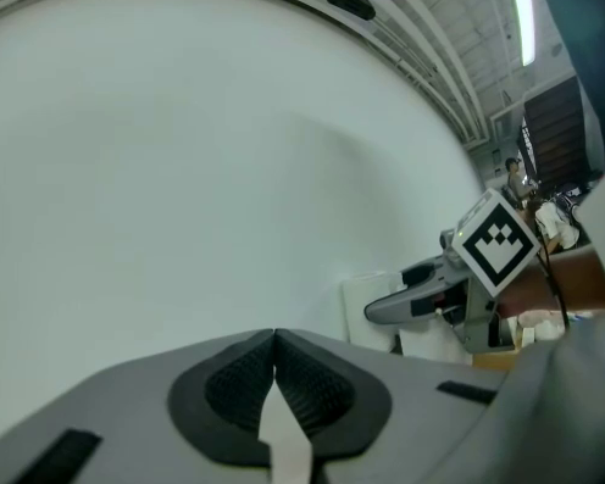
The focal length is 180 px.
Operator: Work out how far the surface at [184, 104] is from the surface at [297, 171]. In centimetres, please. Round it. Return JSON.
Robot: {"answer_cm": 20}
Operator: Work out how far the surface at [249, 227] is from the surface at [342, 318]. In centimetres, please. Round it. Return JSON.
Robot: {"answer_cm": 19}
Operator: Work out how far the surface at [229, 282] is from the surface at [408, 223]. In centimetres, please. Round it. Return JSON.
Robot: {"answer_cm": 44}
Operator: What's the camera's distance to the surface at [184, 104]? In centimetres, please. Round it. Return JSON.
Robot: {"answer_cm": 20}
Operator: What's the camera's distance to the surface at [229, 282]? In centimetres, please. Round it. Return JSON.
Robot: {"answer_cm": 19}
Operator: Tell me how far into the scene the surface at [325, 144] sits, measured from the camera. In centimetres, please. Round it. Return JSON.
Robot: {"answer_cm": 33}
